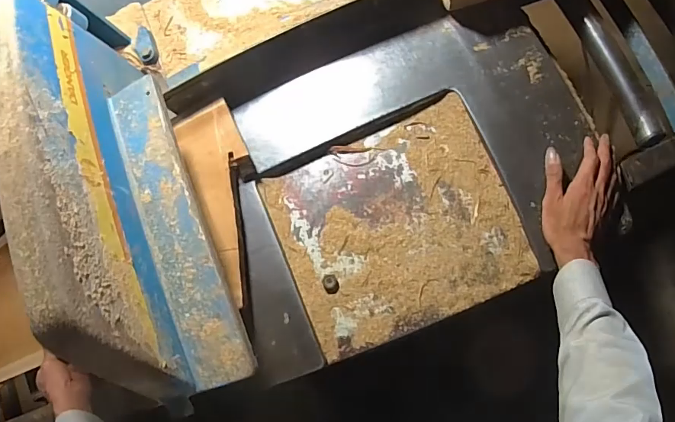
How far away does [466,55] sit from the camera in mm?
616

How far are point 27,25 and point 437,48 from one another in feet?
1.700

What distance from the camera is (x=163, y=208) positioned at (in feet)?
1.597

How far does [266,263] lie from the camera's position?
24.25 inches

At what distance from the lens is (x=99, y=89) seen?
0.510m

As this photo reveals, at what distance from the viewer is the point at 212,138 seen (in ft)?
2.015

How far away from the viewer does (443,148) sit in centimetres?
61.8

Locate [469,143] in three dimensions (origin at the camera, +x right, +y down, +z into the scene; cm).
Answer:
(17.8, -9.2, 61.1)

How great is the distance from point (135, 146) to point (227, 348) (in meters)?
0.255

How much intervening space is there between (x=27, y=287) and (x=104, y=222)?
0.374ft

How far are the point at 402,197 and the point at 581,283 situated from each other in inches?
10.07

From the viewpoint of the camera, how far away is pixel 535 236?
571 millimetres

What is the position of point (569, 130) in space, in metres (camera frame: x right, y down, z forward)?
(0.321, -0.116, 0.580)

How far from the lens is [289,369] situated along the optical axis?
1.890 feet

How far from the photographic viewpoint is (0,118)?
34.6cm

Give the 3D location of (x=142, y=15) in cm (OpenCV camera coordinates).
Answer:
(-31.5, -34.6, 70.7)
